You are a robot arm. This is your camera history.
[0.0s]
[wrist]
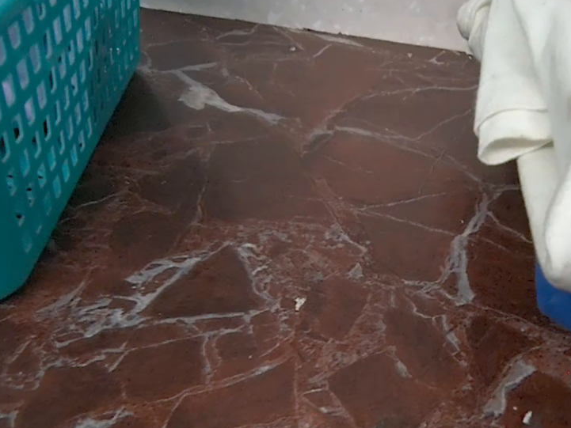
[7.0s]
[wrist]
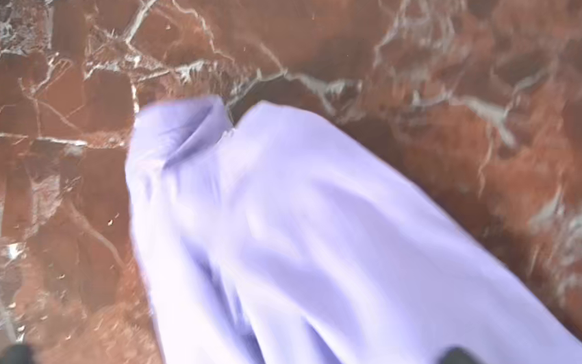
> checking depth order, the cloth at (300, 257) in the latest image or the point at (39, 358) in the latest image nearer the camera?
the cloth at (300, 257) in the latest image
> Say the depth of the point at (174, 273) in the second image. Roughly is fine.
25 cm
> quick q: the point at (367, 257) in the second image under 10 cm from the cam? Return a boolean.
false
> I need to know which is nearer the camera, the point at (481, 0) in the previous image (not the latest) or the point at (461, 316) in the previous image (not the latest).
the point at (461, 316) in the previous image (not the latest)
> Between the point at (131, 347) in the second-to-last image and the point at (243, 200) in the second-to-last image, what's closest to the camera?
the point at (131, 347) in the second-to-last image
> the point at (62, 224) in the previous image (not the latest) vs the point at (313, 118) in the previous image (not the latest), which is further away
the point at (313, 118) in the previous image (not the latest)
